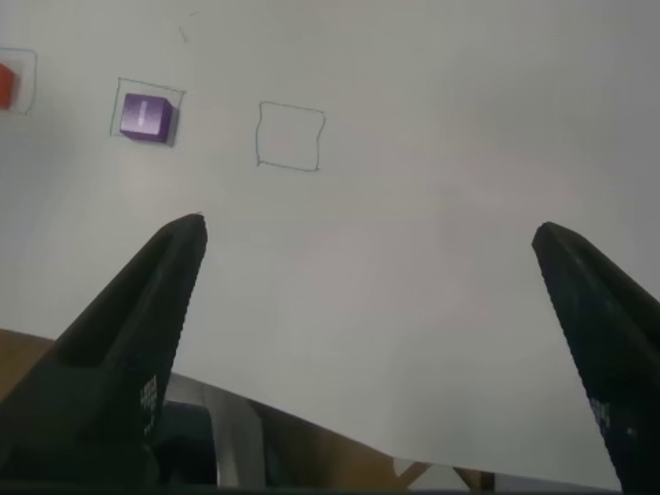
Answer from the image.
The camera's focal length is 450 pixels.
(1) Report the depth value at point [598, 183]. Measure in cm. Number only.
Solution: 33.8
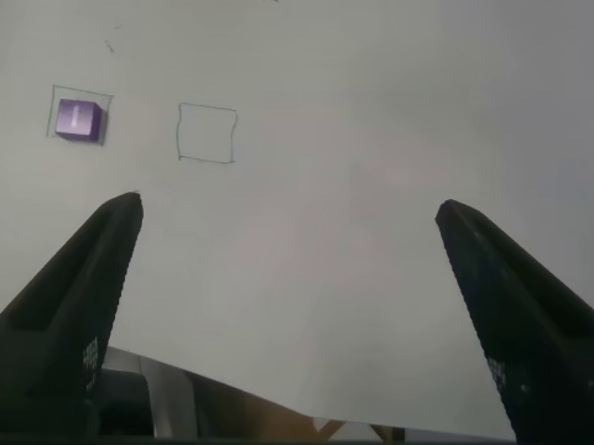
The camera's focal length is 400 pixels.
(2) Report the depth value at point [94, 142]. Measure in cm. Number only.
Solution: 32.7
